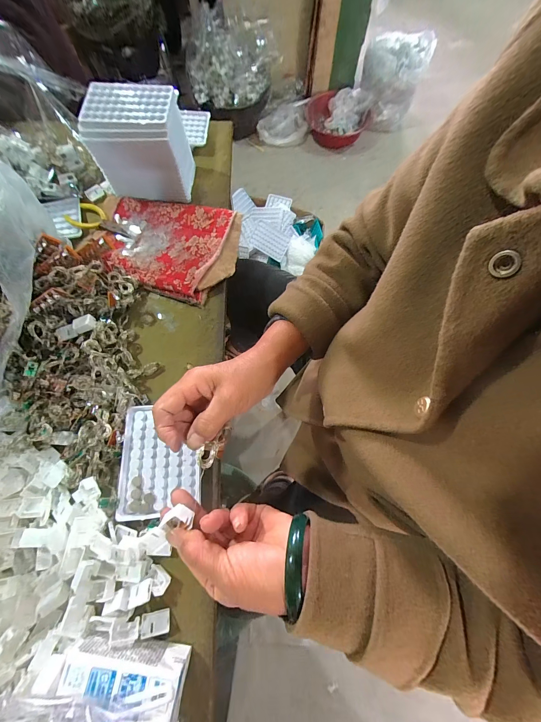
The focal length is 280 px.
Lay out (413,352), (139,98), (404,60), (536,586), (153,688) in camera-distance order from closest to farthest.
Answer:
(536,586), (413,352), (153,688), (139,98), (404,60)

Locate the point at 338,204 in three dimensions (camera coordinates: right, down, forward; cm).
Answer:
(34.4, -79.4, 140.3)

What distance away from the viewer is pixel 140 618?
0.29m

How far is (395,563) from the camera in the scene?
8.41 inches

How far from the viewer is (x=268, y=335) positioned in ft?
0.97

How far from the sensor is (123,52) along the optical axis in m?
1.23

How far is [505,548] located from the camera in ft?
0.49

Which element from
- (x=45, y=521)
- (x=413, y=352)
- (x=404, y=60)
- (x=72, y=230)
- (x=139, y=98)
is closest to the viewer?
(x=413, y=352)

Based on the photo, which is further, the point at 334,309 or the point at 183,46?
the point at 183,46

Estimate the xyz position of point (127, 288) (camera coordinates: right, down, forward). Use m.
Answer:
(-0.208, -0.105, 0.404)

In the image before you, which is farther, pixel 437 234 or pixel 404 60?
pixel 404 60

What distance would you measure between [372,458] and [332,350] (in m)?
0.12

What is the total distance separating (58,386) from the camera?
1.127 ft

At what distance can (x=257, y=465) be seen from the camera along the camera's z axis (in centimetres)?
100.7

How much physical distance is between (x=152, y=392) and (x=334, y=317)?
26.0 cm

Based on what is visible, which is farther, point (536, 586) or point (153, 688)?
point (153, 688)

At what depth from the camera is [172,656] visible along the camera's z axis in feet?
0.88

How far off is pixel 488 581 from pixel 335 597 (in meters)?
0.10

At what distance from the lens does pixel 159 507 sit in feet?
1.05

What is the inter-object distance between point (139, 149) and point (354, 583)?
0.56 meters

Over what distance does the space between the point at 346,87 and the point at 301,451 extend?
1.87m

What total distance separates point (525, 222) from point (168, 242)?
0.44 metres

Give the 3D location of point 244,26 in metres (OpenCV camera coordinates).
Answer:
(-0.115, -1.456, 1.206)
